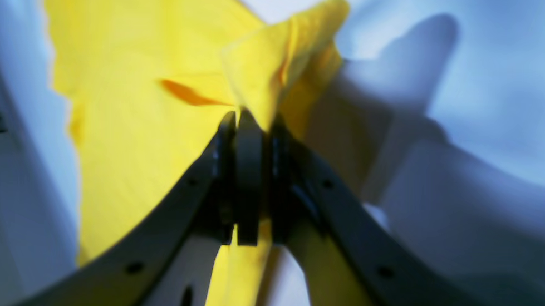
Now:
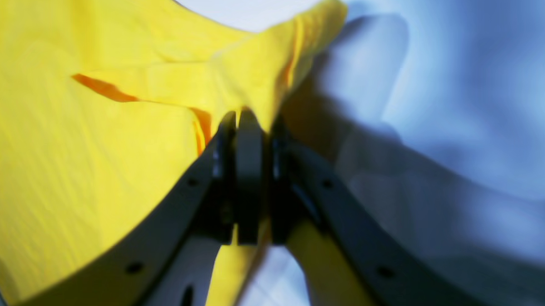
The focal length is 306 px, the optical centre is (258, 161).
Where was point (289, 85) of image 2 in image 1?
moved
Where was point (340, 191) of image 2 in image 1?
on the gripper
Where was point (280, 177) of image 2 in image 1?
on the gripper
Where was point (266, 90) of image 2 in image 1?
moved
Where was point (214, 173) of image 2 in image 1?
on the gripper
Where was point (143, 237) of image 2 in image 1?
on the gripper
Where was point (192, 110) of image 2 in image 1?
out of view
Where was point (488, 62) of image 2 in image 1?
out of view
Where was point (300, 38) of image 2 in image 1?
moved
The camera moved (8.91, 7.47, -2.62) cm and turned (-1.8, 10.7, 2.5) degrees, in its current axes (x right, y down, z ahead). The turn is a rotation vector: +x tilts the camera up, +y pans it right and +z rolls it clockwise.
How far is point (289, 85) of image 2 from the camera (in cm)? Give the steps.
Match in image 1: it moved, so can't triangulate
Depth by eye ≈ 10.8 cm
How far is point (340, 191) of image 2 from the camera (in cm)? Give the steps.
Match in image 1: it moves with the camera, so can't triangulate
Depth by eye ≈ 8.0 cm
